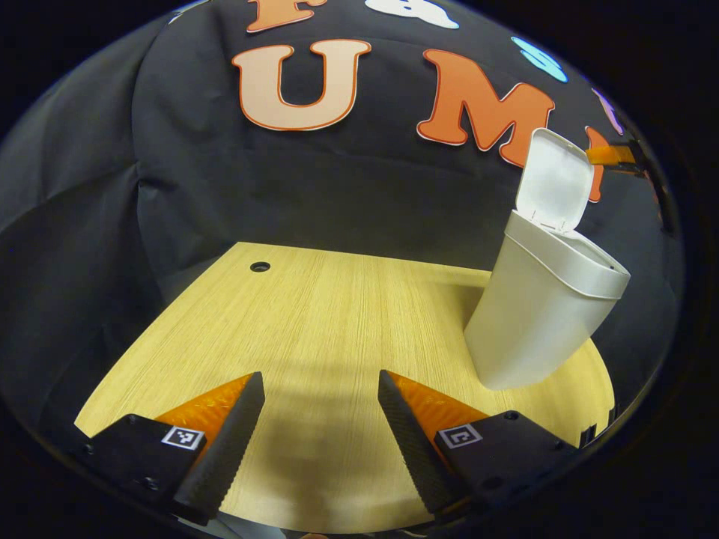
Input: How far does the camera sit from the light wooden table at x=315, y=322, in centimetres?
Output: around 34 centimetres
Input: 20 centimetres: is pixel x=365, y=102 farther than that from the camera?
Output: yes
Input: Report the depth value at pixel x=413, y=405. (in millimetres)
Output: around 98 millimetres
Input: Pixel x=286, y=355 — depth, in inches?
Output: around 11 inches
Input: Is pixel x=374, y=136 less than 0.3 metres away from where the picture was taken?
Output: no
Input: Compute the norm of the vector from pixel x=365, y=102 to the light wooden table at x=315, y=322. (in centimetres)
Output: around 46 centimetres
